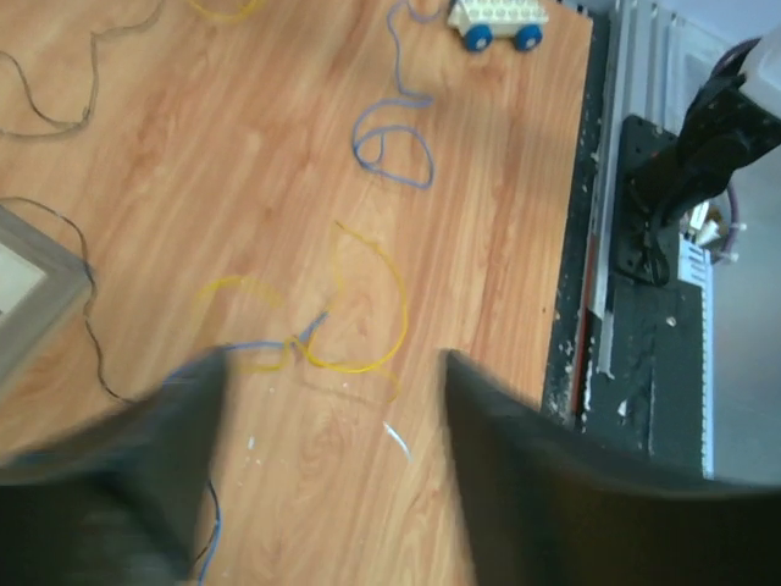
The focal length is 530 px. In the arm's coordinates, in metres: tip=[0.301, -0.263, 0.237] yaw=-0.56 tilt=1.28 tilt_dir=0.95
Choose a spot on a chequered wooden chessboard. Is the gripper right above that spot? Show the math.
Chequered wooden chessboard: pixel (3, 275)
Spot straight below the gripper: (260, 445)
Error right in the picture ≈ -0.168 m
Error up in the picture ≈ 0.092 m
Picture right, in the arm's axes = (cos(yaw), sin(yaw)) = (cos(-0.56), sin(-0.56)) = (0.847, -0.531)
Picture up, in the arm's axes = (-sin(yaw), cos(yaw)) = (0.531, 0.847)
Move = error right * picture right + error up * picture up = -0.168 * (0.847, -0.531) + 0.092 * (0.531, 0.847) = (-0.093, 0.167) m
New position = tip + move = (0.301, -0.263) + (-0.093, 0.167) = (0.208, -0.096) m
Length of the move = sqrt((-0.093)^2 + 0.167^2) = 0.191 m
Lined up (within 0.02 m)? 0.191 >= 0.02, so no
